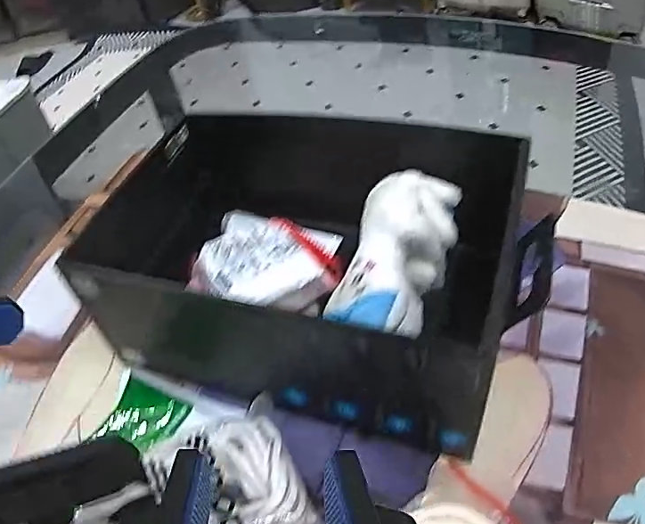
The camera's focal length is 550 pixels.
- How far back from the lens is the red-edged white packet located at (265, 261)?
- 24.0 cm
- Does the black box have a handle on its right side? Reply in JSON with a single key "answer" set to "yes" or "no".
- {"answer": "yes"}
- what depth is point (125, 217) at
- 24.1 cm
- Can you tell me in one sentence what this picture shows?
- An open black box holding a white packet with red on it and a white object with a blue patch sits on a colorful patterned surface, with a green packet and a bundle of white cord in front of it.
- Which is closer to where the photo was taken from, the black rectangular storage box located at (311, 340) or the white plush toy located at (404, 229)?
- the black rectangular storage box
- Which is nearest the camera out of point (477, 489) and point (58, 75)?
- point (477, 489)
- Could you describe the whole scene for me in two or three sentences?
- A black open-topped box rests on a surface printed with colorful patterns, and inside it are a crinkled white packet with a red strip and a white, soft-looking item with a blue patch. In front of the box are a shiny green packet and a bundle of white cord, with the dark tips of a gripper showing at the bottom edge. Behind it is a light tiled floor with small dark diamonds and a dark border.
